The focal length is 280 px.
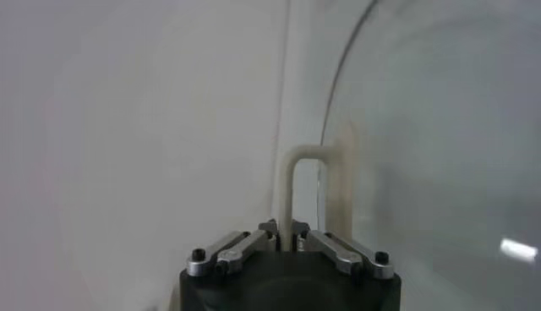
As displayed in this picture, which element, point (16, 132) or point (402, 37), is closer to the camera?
point (402, 37)

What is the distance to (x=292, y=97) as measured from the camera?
1.662 feet

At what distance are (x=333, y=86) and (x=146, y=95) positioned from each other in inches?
15.01

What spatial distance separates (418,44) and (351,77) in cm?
9.8

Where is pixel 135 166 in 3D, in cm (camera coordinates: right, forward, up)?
(-27.0, 54.9, -2.0)

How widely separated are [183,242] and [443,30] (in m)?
0.557

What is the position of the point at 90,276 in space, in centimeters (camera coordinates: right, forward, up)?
(-36.4, 55.1, -24.0)

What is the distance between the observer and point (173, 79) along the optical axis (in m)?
0.548

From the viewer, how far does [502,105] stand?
144mm

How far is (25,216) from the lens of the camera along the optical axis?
1.724 ft

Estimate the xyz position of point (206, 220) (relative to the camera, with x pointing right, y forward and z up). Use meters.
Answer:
(-0.135, 0.578, -0.134)

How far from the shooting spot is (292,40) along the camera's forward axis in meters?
0.523

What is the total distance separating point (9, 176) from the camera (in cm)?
51.6

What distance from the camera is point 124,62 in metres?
0.532

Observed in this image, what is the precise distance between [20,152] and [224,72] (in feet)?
1.350

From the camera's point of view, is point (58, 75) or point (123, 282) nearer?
point (58, 75)

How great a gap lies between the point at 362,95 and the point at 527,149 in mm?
165

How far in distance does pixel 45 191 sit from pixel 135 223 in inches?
6.95

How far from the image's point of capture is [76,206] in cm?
53.8

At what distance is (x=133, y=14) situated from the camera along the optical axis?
529 mm

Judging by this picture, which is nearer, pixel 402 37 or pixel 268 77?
pixel 402 37
